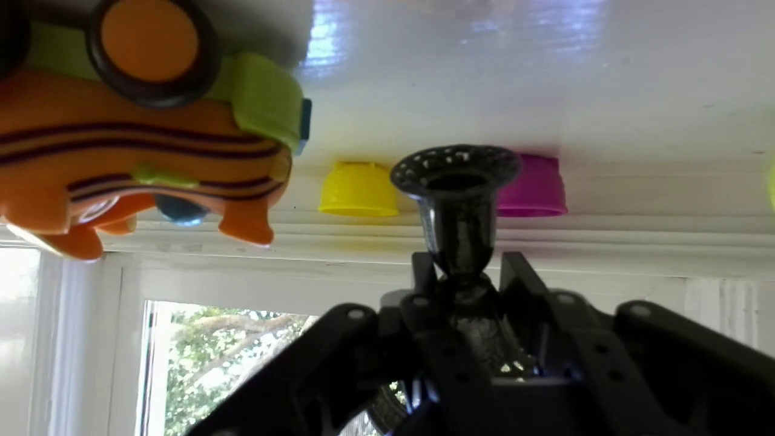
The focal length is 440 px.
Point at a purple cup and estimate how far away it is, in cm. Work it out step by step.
Pixel: (531, 198)
Edges: (532, 155), (532, 217)
Size in the image = 217 - 155 = 62 px
Actual size: about 3.9 cm
Depth = focal length * actual size / size in the image = 440 * 3.9 / 62 = 27.7 cm
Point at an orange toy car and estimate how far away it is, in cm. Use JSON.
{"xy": [149, 122], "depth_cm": 12.3}
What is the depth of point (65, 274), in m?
0.466
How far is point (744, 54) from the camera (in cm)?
13.7
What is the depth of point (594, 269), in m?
0.297
